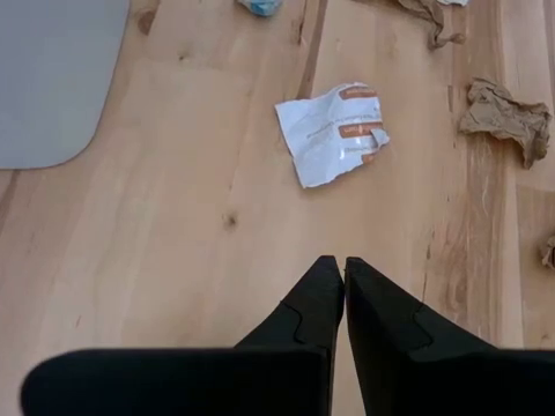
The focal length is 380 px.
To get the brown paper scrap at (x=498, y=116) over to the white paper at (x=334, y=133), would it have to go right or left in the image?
Left.
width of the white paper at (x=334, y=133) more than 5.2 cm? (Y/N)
Y.
